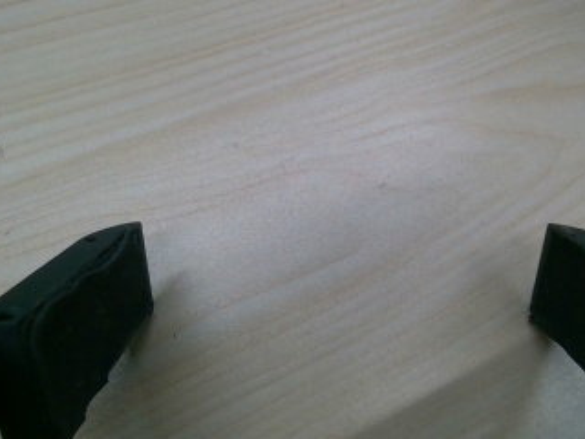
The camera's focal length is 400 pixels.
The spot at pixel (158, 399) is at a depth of 8.9 cm.
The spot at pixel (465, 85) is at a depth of 12.6 cm.
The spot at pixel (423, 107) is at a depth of 12.3 cm.
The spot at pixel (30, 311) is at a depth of 5.7 cm.
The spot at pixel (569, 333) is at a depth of 7.4 cm.
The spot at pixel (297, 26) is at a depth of 14.0 cm.
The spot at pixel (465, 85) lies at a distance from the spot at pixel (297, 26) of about 6.1 cm.
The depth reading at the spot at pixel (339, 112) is 12.2 cm.
